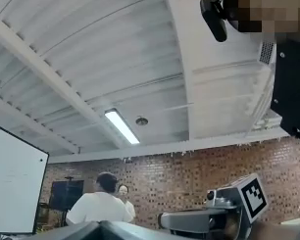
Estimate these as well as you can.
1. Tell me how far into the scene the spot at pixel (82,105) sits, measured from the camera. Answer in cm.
~271.8 centimeters
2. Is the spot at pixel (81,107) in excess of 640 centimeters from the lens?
no
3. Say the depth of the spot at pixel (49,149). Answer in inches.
~189.8 inches
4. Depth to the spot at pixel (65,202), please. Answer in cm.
~281.5 centimeters
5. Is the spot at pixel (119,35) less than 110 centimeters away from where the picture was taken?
no
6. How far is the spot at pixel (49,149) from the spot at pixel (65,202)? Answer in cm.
~293.8 centimeters
